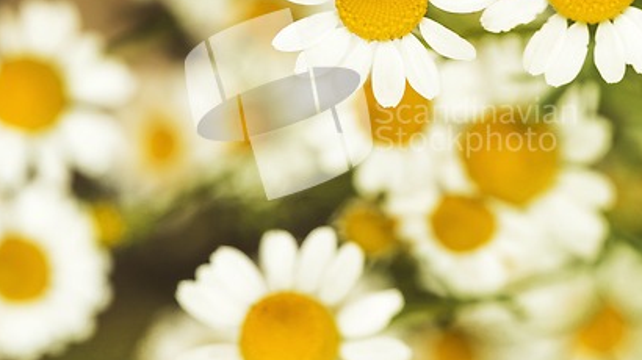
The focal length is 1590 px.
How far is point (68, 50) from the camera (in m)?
0.191
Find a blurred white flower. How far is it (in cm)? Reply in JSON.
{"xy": [292, 340], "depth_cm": 14.8}
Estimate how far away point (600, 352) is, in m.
0.194
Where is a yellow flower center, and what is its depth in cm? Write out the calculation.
Position in the image: (511, 157)
Endpoints: (461, 138), (556, 174)
Apparent size = √((556 - 461)² + (174 - 138)²) = 102 px
Actual size ≈ 1.0 cm
Distance = focal length × actual size / apparent size = 1590 × 1.0 / 102 = 15.6 cm
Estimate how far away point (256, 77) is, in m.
0.164
